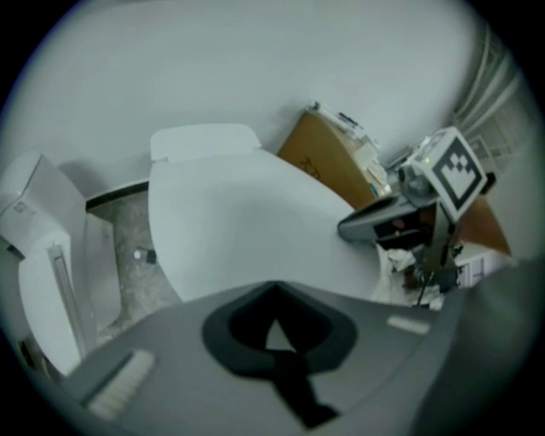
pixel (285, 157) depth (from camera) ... 84.1 cm.
